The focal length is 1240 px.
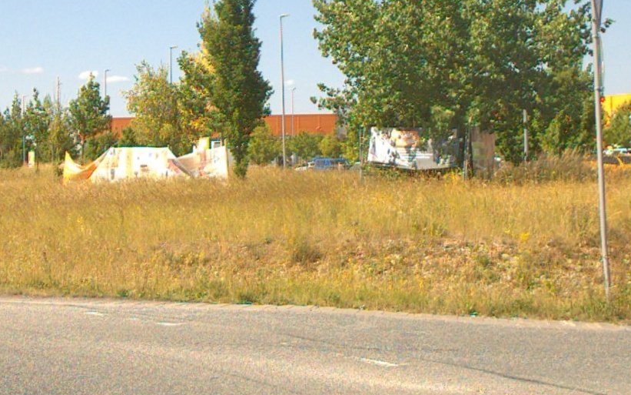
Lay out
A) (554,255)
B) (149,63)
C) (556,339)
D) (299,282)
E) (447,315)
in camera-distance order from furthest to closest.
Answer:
1. (149,63)
2. (554,255)
3. (299,282)
4. (447,315)
5. (556,339)

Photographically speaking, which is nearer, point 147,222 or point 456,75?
point 147,222

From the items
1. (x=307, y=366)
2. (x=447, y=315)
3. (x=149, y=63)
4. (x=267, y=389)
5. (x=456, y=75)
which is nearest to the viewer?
(x=267, y=389)

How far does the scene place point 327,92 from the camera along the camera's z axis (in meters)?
31.5

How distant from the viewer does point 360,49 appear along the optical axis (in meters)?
29.3

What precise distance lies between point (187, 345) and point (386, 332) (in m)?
1.90

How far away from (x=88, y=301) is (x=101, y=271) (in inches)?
58.2

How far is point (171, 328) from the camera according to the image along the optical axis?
1126 centimetres

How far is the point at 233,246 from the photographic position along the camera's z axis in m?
18.2

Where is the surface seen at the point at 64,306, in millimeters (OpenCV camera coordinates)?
(-2668, 1103, 13104)

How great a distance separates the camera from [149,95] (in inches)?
2531

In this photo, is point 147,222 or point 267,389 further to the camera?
point 147,222

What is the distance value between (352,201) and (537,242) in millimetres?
3308

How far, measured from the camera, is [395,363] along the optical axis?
937cm

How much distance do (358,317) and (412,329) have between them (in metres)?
0.79

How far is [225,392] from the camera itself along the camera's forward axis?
27.0 feet

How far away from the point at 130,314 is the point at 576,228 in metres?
7.71

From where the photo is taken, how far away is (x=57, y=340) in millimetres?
10369

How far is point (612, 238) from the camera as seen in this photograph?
17568mm

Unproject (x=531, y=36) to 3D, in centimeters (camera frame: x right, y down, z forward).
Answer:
(525, -375, 3085)

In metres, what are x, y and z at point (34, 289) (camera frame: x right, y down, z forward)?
(-3.34, 1.05, 14.58)

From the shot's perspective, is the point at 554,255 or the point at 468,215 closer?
the point at 554,255

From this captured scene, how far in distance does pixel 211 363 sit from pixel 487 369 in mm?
2018
